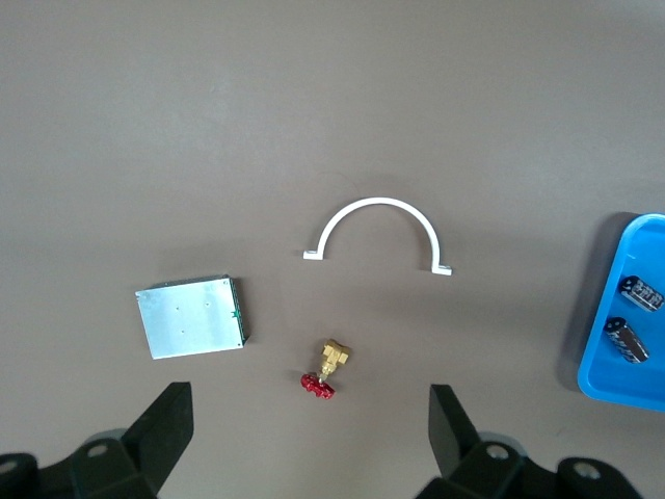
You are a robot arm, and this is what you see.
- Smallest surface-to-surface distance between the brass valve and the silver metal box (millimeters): 108
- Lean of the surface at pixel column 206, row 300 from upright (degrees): 90
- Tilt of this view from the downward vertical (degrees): 10
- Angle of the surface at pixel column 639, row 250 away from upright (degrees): 89
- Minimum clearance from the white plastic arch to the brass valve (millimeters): 117
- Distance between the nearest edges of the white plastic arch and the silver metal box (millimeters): 100
